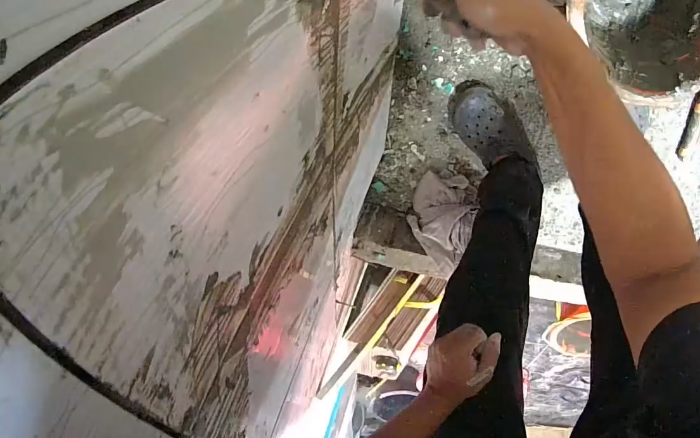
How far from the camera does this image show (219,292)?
265mm

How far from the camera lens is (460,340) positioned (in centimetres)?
44.8

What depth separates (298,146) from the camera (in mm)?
354

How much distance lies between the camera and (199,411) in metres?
0.256

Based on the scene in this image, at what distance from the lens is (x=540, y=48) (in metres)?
0.237

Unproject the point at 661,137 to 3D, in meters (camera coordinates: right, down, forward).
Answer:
(0.654, -0.156, 0.621)

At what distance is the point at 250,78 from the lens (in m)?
0.235

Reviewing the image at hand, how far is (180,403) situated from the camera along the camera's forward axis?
22.9 cm

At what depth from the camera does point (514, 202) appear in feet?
2.168

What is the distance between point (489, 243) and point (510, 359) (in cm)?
21.0

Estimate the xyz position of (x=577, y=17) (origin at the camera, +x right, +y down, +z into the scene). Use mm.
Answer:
(281, -250, 379)

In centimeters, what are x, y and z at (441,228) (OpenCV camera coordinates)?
(20.5, 2.4, 86.6)

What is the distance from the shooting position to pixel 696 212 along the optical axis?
69.7cm
